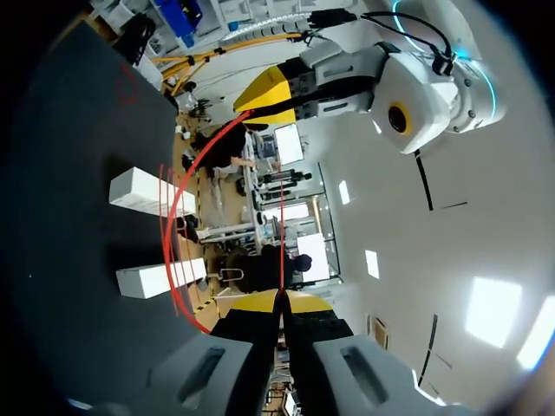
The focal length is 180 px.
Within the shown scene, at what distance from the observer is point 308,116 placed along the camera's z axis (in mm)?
153

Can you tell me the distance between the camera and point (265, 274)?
5.457 feet

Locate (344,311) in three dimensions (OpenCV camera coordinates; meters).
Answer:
(1.717, 2.723, 4.277)

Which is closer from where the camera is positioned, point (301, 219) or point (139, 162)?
point (139, 162)

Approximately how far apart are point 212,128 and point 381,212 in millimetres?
3070

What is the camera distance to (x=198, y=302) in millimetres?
1674

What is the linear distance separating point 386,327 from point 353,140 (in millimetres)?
3932

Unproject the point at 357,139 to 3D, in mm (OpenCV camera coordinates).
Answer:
(1484, -1420, 3175)

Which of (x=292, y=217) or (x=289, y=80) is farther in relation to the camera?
(x=292, y=217)

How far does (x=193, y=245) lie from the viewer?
76.36 inches

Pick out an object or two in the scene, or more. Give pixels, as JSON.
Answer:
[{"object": "tape", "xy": [168, 246]}]

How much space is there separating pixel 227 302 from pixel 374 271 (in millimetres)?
2961

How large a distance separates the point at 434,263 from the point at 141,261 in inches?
95.76

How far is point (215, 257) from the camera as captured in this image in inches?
95.08

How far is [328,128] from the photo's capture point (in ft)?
13.486

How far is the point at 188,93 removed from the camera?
1.570 m

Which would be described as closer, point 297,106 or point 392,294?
point 297,106

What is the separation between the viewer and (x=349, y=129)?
3389 millimetres
